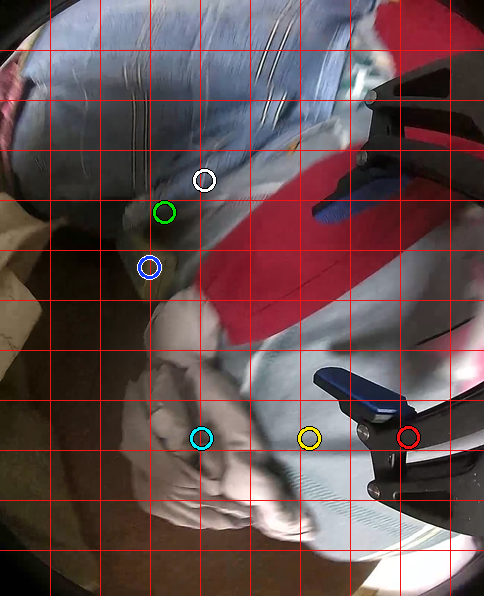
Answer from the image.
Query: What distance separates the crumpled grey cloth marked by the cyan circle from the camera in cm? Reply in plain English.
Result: That's 19.3 centimeters.
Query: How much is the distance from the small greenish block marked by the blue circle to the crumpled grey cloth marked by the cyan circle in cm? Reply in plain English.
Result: ~21.6 centimeters
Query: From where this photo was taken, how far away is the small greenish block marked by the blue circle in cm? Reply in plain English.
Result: It's about 27.9 centimeters away.
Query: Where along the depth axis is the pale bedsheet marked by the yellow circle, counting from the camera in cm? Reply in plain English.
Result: It's about 16.2 centimeters away.
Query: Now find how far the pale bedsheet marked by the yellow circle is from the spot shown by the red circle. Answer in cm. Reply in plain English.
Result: Just about 14.2 centimeters.
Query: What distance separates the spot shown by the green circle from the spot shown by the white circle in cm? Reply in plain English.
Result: Around 6.2 centimeters.
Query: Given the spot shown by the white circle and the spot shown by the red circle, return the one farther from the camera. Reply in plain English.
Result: The spot shown by the white circle lies farther out.
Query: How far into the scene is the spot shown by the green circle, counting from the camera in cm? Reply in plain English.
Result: Close to 25.1 centimeters.
